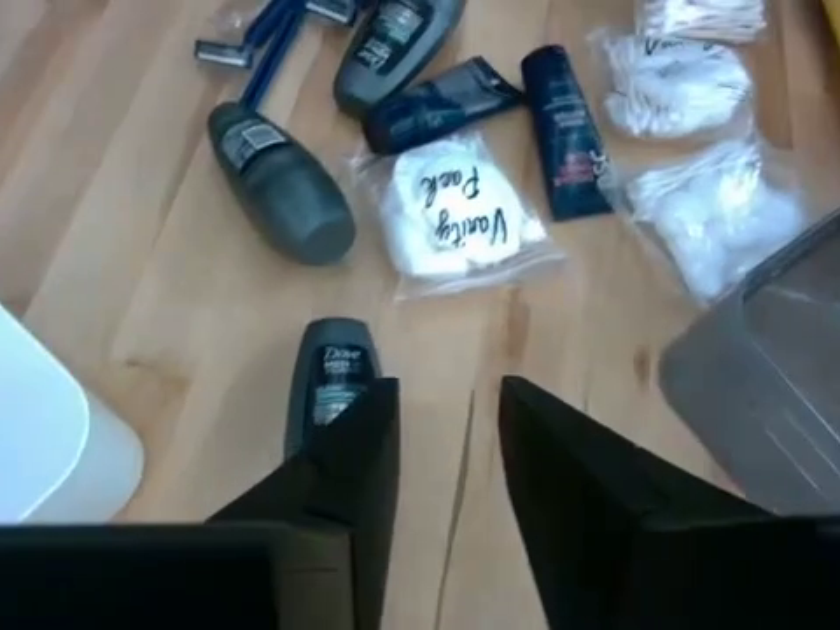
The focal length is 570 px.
> To look directly at the grey roll-on deodorant located at (282, 184), should a person facing the camera head-on turn left or right?
right
> Which way do you tap the white packet located at (466, 235), left or right in this view, to close the gap between it and the grey roll-on deodorant located at (282, 184)?
left
